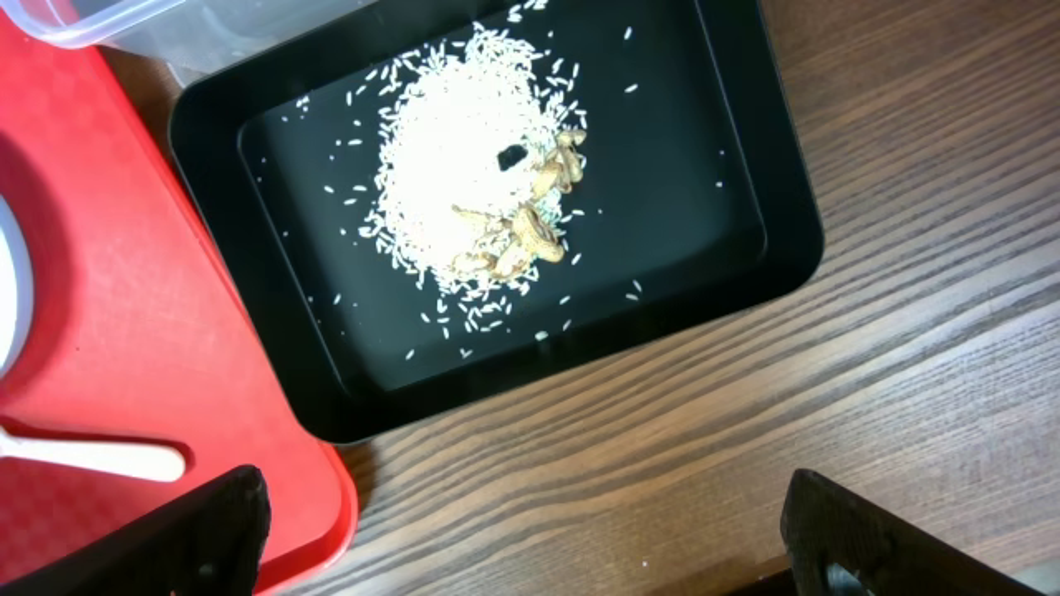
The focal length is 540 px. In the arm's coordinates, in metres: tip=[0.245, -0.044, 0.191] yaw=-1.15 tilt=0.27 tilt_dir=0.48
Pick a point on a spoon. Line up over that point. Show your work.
Spoon: at (138, 461)
Spot straight below the gripper: (532, 304)
Offset right in the image ~ -0.230 m
Offset up in the image ~ -0.096 m
Image right, in the arm's axes = (cos(yaw), sin(yaw)) = (cos(-1.15), sin(-1.15)) = (0.408, -0.913)
Image up, in the arm's axes = (-sin(yaw), cos(yaw)) = (0.913, 0.408)
Move = offset right * image right + offset up * image up = -0.230 * (0.408, -0.913) + (-0.096) * (0.913, 0.408) = (-0.181, 0.171) m
New position = tip + move = (0.245, -0.044) + (-0.181, 0.171) = (0.064, 0.127) m
Distance to move = sqrt((-0.181)**2 + 0.171**2) = 0.249 m
Lined up before moving (within 0.02 m)? 0.249 >= 0.02, so no
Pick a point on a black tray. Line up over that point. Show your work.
Black tray: at (716, 242)
Spot straight below the gripper: (532, 304)
Offset right in the image ~ 0.096 m
Offset up in the image ~ 0.034 m
Image right, in the arm's axes = (cos(yaw), sin(yaw)) = (cos(-1.15), sin(-1.15)) = (0.408, -0.913)
Image up, in the arm's axes = (-sin(yaw), cos(yaw)) = (0.913, 0.408)
Move = offset right * image right + offset up * image up = 0.096 * (0.408, -0.913) + 0.034 * (0.913, 0.408) = (0.070, -0.074) m
New position = tip + move = (0.245, -0.044) + (0.070, -0.074) = (0.315, -0.118) m
Distance to move = sqrt(0.070**2 + (-0.074)**2) = 0.102 m
Lined up before moving (within 0.02 m)? 0.102 >= 0.02, so no
